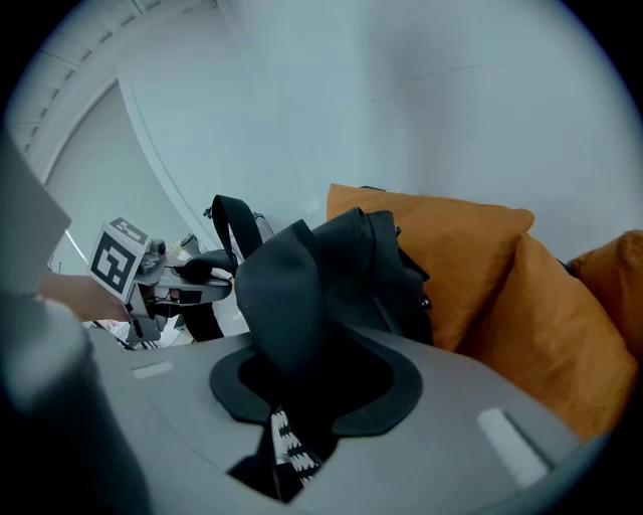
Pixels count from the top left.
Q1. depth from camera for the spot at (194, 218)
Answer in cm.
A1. 110.2

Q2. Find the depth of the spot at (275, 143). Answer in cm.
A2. 101.1

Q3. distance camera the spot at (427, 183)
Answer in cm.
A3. 32.6

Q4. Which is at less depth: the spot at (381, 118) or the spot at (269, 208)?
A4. spot at (381, 118)

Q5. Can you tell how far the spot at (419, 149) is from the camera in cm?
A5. 29.0

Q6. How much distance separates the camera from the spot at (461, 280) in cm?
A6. 17.6

